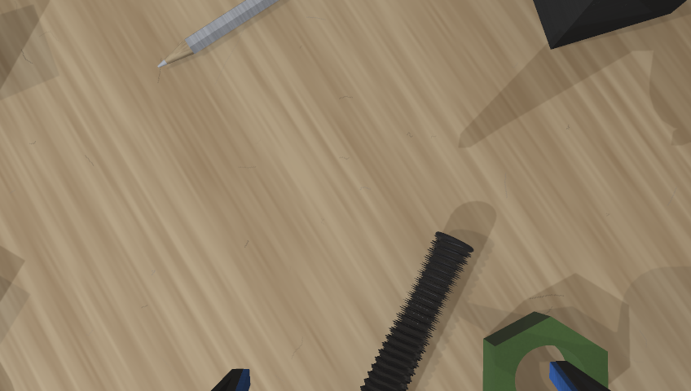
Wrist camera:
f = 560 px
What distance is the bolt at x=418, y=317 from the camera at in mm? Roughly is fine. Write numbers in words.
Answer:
two hundred one millimetres
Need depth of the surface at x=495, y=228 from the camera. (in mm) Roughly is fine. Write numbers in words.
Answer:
two hundred twenty-one millimetres
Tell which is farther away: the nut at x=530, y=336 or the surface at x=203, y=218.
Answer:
the surface at x=203, y=218
